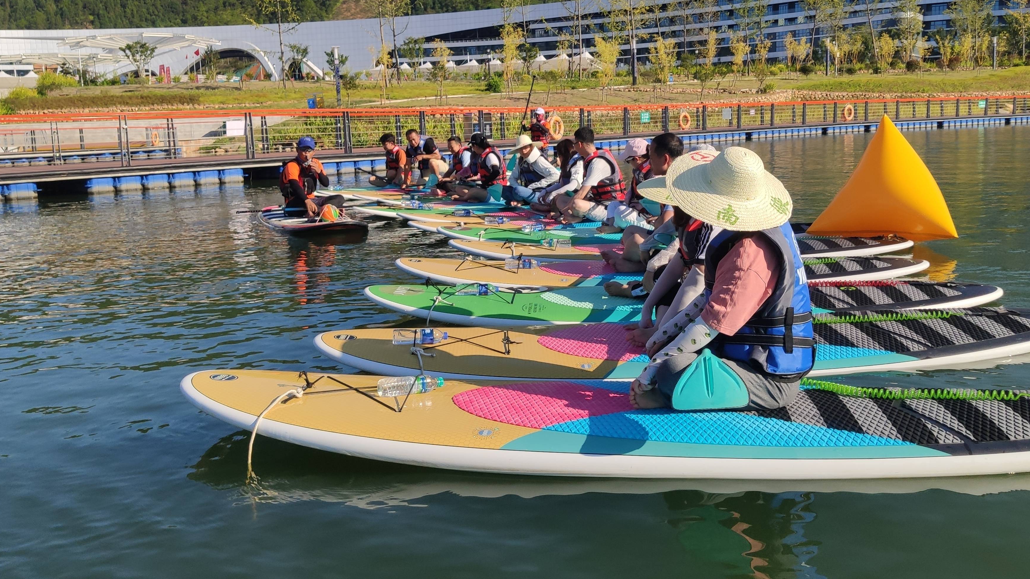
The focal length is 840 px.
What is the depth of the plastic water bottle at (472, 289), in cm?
821.9
